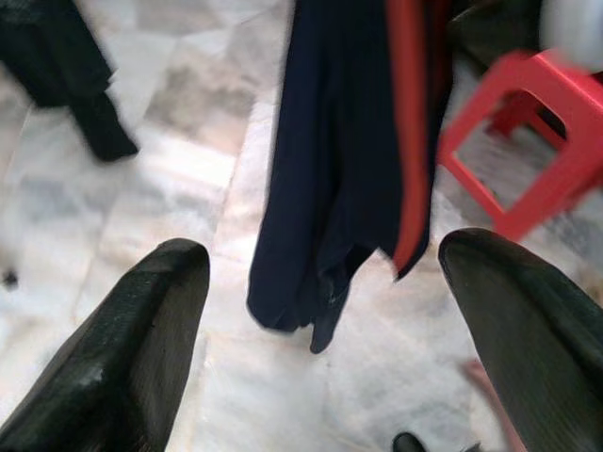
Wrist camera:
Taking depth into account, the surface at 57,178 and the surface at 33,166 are 0.080 metres apart.
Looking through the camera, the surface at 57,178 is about 0.974 metres away.
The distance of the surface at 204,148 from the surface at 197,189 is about 0.135 metres.
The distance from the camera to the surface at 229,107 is 1.119 metres.
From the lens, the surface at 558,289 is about 0.066 metres away.
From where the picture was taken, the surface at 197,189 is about 0.987 metres away.
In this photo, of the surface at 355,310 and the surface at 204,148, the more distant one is the surface at 204,148.
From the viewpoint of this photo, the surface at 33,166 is 0.985 metres away.
